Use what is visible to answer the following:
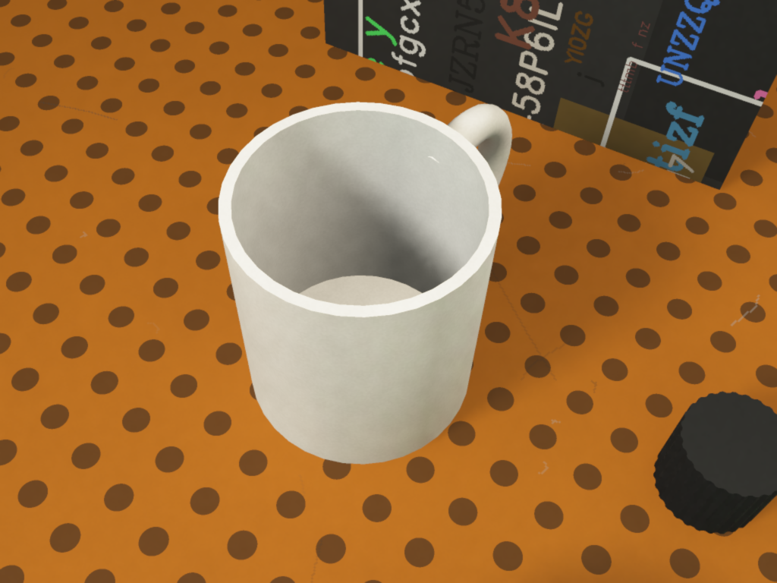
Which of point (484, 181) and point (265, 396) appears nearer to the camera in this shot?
point (484, 181)

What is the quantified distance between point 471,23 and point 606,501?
0.174 m

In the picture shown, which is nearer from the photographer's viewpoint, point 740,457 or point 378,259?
point 740,457

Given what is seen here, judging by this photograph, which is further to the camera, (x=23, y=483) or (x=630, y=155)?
(x=630, y=155)

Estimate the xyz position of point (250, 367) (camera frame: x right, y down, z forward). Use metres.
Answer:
(-0.039, 0.021, 0.247)

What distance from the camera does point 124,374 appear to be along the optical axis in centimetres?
26.8

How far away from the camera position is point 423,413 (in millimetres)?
238

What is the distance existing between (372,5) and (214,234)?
0.109m

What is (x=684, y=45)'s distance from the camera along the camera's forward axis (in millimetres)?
282

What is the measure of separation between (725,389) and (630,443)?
1.48 inches

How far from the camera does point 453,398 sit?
0.813 ft

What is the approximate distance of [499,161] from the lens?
0.267 meters

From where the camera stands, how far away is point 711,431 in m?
0.233

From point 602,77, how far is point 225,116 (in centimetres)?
14.0

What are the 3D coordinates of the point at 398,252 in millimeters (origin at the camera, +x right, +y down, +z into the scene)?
(3, -12, 274)

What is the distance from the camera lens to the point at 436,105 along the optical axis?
341 mm

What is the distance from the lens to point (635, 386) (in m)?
0.270
